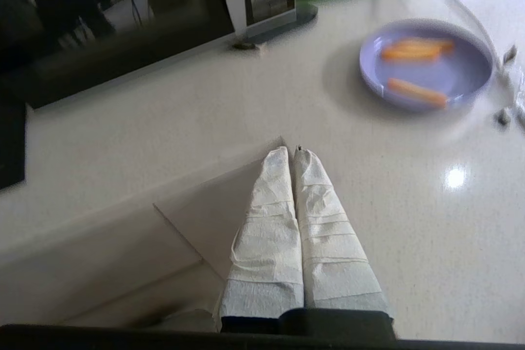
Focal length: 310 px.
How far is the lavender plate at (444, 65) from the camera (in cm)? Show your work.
True span: about 20.3 cm
Opposite edges: (360, 65), (493, 65)
Span in pixels = 493 - 360 = 133 px
Depth = focal length * true span / span in pixels = 310 * 20.3 / 133 = 47.3 cm
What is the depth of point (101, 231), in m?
0.44
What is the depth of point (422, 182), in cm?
41.8
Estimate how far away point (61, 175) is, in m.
0.49
